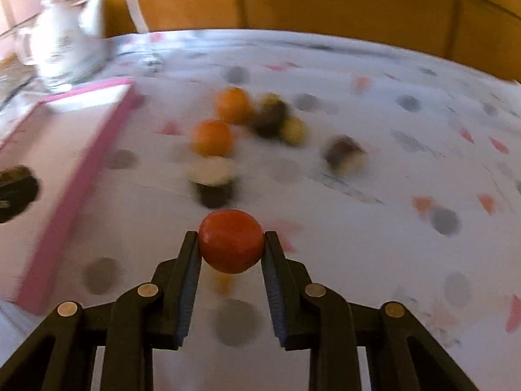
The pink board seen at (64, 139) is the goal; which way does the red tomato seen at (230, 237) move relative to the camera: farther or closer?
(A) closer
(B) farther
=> (B)
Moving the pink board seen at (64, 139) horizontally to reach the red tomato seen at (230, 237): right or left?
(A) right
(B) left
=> (A)
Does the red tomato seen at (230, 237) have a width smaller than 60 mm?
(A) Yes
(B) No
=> (A)
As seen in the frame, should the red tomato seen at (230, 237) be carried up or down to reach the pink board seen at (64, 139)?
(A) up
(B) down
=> (A)
